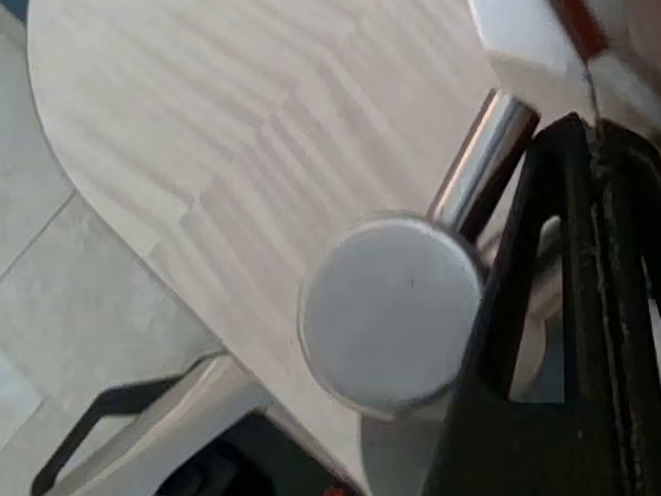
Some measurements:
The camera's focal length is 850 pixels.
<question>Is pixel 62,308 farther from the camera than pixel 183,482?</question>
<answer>Yes.</answer>
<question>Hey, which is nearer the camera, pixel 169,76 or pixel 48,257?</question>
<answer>Pixel 169,76.</answer>
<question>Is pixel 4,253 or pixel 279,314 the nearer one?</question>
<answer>Pixel 279,314.</answer>
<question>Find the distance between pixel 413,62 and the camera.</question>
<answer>40.0 cm.</answer>
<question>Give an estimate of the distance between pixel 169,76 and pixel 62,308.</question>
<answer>100.2 cm.</answer>
